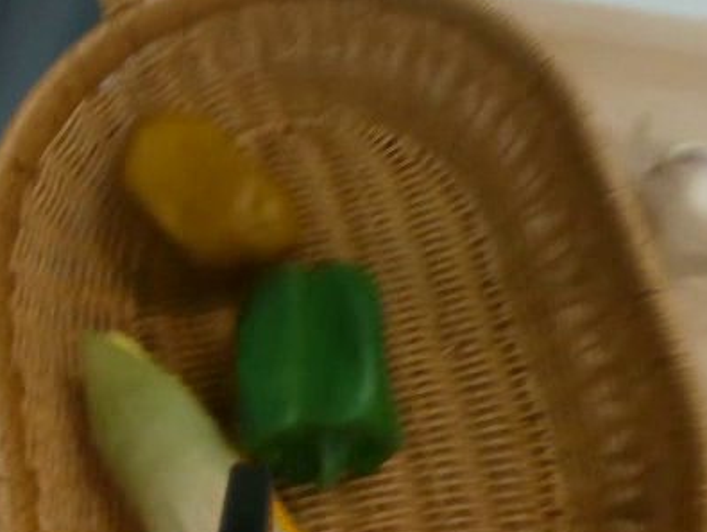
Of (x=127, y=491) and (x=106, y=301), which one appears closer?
(x=127, y=491)

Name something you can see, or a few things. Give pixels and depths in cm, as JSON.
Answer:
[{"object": "corn cob", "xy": [154, 429], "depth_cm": 41.8}, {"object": "basket", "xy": [559, 411], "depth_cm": 45.6}, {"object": "yellow pepper", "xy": [206, 196], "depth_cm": 46.4}, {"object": "green pepper", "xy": [317, 373], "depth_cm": 41.5}]

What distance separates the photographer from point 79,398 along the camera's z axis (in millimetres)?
462

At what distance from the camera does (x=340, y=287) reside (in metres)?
0.430

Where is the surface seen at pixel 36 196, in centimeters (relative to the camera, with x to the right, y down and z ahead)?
(-14.0, -3.1, 47.7)

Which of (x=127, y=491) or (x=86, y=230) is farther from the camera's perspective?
(x=86, y=230)

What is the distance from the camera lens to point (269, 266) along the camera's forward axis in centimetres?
47.2

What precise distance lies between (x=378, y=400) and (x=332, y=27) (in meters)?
0.189

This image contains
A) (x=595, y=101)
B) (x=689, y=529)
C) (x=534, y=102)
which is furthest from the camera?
(x=595, y=101)

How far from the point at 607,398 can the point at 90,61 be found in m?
0.267

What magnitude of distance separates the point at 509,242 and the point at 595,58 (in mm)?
113

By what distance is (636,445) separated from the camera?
0.419 m

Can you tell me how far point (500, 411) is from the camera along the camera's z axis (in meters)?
0.463

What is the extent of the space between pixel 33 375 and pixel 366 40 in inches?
8.38

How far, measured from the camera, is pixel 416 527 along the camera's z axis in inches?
17.56

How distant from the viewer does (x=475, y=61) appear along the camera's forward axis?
480 millimetres

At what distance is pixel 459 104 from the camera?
0.495 m

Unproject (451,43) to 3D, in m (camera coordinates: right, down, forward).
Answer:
(0.043, -0.098, 0.485)
